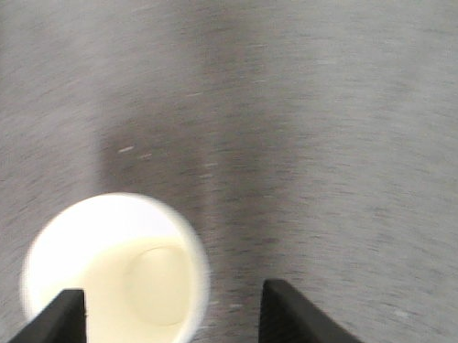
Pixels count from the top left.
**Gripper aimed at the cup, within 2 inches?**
No

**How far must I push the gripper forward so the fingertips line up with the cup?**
7.2 inches

